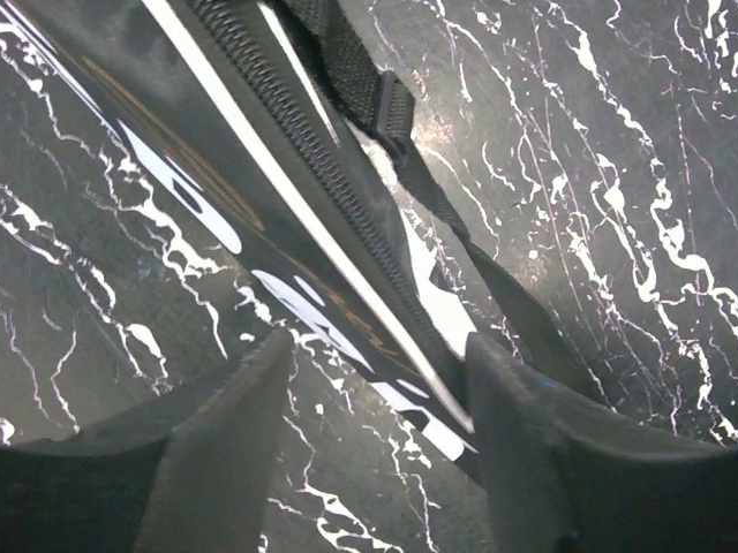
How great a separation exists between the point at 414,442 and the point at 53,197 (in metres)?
0.284

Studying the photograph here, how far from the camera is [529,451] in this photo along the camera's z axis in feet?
0.269

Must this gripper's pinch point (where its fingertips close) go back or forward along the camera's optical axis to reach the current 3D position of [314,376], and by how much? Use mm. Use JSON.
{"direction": "forward", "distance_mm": 191}

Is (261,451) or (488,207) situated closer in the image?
(261,451)

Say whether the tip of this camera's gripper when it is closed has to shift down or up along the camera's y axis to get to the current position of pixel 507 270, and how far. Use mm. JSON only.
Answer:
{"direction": "up", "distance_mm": 24}

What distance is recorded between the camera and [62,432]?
31.5 centimetres

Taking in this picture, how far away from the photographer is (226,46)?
80mm

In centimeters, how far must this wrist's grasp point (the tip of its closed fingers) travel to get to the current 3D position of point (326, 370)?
20.0

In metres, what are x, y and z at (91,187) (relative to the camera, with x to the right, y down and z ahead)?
(-0.172, -0.055, 0.314)

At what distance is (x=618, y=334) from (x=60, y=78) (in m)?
0.421

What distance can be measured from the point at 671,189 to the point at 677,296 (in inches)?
3.33

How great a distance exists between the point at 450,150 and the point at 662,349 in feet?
0.757

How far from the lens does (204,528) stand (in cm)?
8.0

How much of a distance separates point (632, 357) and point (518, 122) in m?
0.201

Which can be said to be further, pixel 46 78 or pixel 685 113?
pixel 685 113

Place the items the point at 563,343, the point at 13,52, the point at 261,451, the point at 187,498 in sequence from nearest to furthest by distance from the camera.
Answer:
the point at 187,498 → the point at 261,451 → the point at 13,52 → the point at 563,343

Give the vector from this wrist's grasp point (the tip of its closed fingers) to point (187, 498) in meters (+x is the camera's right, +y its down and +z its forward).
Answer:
(-0.029, 0.013, -0.076)

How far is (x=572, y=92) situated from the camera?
1.203 ft

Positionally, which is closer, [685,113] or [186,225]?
[186,225]

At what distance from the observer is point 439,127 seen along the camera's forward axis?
0.350 metres

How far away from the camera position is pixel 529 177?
363mm

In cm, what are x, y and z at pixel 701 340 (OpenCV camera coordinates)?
(26.8, 5.2, 39.2)

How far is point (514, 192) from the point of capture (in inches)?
14.21

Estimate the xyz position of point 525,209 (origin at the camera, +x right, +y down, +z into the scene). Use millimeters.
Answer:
(114, -49, 363)

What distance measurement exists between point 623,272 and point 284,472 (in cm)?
29.0

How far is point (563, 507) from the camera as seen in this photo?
67 mm

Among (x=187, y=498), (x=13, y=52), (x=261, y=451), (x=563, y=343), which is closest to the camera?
(x=187, y=498)
